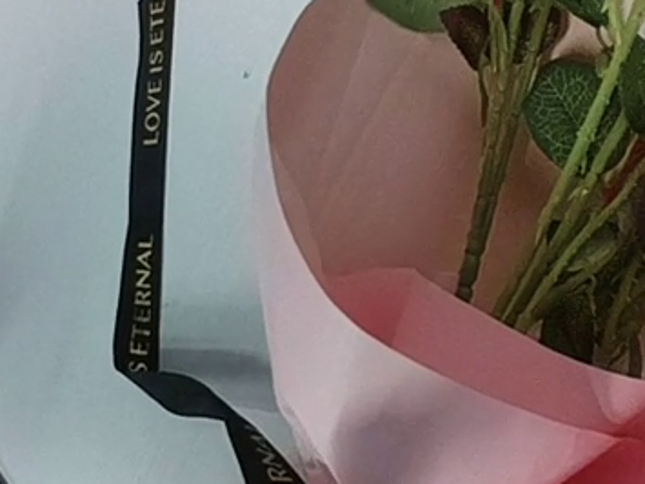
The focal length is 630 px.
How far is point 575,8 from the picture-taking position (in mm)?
165

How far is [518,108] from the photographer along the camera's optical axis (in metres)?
0.182

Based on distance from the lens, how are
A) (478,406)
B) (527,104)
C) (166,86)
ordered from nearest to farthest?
(478,406) < (527,104) < (166,86)

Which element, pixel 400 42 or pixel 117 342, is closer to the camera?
pixel 400 42

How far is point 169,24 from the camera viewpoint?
306 mm

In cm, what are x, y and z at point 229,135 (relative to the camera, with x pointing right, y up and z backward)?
(-4.2, 4.9, -28.1)

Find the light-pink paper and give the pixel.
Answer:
(355,188)

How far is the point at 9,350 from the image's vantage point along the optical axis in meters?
0.388

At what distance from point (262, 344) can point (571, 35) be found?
17.5cm

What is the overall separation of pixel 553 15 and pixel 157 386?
0.798 ft

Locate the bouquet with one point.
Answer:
(500, 424)

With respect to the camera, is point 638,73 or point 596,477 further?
point 638,73

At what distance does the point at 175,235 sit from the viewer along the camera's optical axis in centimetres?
30.0

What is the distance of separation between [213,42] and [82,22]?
0.118 meters

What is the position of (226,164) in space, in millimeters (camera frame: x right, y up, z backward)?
(-44, 36, -283)

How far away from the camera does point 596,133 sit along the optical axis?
164 mm

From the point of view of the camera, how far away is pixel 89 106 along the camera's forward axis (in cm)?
34.1

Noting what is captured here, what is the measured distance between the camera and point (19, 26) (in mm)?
393

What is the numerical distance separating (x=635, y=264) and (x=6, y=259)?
1.248 ft
